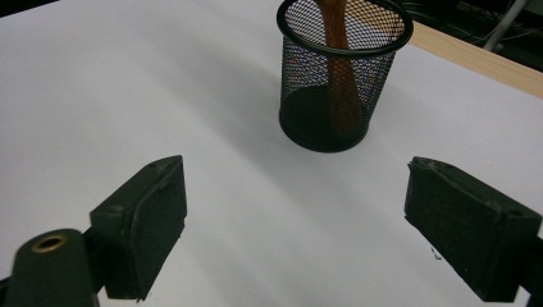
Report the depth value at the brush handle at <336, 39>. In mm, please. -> 202 millimetres
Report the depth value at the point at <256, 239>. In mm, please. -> 192 millimetres
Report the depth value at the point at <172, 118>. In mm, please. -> 263 millimetres
